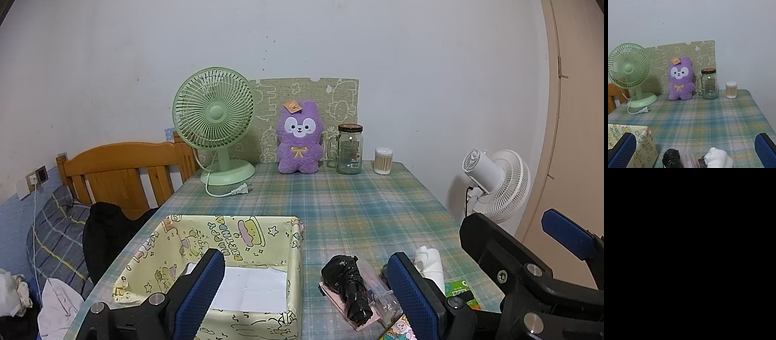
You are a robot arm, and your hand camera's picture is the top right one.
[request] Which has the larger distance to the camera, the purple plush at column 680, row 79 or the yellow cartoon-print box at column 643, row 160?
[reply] The purple plush
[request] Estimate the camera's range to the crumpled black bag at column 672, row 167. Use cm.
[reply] Roughly 26.0 centimeters
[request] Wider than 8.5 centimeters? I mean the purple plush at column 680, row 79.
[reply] Yes
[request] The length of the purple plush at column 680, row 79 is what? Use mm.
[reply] Roughly 223 millimeters
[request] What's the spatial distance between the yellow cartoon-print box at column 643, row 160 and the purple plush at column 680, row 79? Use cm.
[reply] Roughly 48.3 centimeters
